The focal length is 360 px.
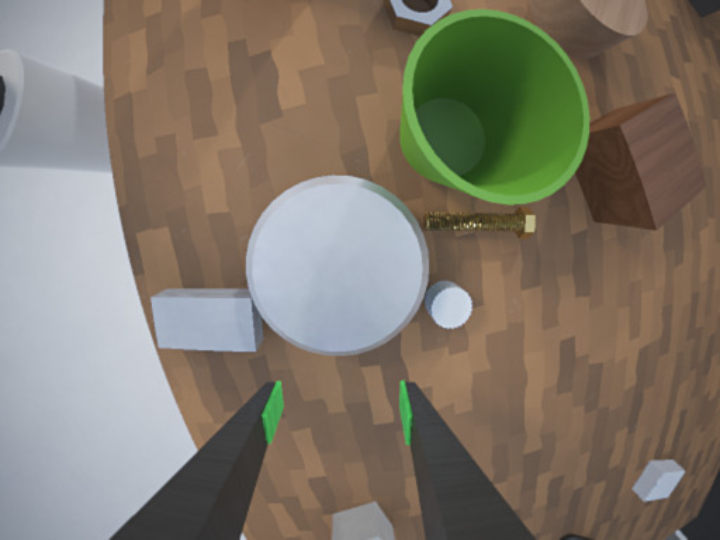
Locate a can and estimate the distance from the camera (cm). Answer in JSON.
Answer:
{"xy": [338, 265], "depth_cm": 16.1}

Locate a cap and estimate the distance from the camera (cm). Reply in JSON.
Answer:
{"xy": [447, 304], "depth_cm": 18.5}

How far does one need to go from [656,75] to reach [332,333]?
289 millimetres

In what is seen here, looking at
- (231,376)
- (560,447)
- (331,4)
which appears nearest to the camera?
(331,4)

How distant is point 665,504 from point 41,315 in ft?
5.760

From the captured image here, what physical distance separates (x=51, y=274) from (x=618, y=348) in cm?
151.1

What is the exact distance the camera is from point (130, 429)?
43.41 inches

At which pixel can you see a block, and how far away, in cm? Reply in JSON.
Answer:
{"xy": [207, 319], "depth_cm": 18.0}

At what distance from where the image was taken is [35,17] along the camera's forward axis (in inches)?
30.88

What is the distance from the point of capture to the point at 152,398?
3.540ft

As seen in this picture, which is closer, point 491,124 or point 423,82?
point 423,82

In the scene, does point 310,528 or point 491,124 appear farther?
point 310,528

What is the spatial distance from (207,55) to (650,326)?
353 millimetres

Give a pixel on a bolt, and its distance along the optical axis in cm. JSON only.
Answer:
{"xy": [484, 221], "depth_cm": 18.2}

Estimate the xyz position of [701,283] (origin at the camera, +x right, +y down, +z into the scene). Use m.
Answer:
(0.285, 0.011, 0.210)

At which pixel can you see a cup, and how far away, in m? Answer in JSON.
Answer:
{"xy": [492, 108], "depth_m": 0.163}

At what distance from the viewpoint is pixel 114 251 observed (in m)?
0.982

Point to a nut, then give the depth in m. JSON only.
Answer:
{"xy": [414, 20], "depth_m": 0.157}

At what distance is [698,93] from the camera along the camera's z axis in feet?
0.593

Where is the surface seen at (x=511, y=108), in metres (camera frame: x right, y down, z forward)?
(0.071, -0.076, 0.150)

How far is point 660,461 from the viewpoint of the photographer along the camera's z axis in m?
0.240

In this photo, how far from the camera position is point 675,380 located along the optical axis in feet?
0.741

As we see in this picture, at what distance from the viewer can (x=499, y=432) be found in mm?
222
